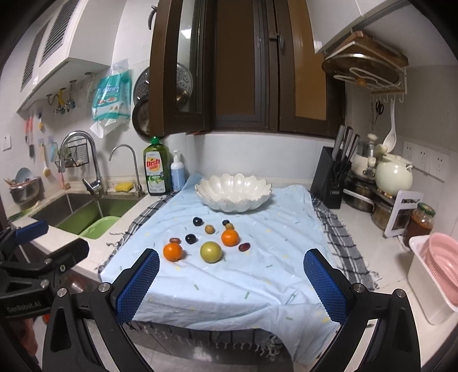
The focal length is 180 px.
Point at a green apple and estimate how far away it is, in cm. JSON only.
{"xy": [210, 249], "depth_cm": 37.0}
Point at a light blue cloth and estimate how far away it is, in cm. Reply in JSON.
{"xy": [261, 287], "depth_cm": 30.3}
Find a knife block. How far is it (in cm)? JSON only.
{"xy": [329, 191], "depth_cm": 60.8}
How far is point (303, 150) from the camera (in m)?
0.733
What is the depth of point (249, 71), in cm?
73.2
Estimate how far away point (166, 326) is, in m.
0.379
